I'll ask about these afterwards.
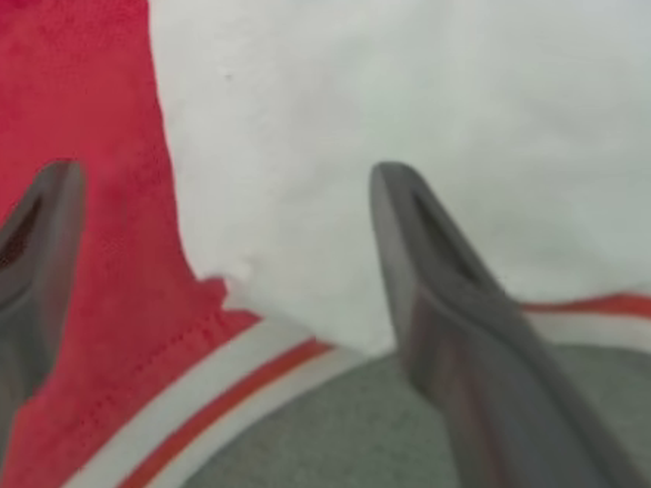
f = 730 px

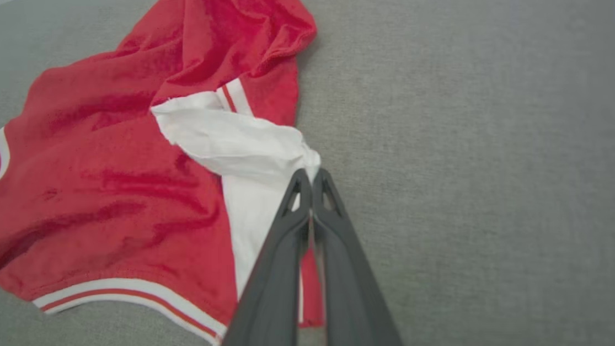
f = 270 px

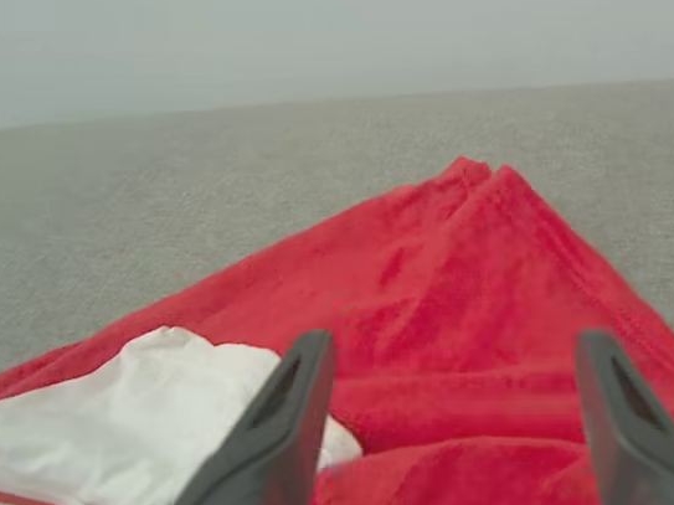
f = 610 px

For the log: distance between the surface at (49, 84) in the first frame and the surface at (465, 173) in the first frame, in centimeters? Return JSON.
{"result_cm": 8.2}

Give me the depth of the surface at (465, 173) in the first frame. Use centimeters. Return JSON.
{"result_cm": 13.3}

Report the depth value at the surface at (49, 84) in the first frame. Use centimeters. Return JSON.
{"result_cm": 13.5}

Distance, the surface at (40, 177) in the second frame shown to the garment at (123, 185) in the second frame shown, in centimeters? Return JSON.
{"result_cm": 7.0}

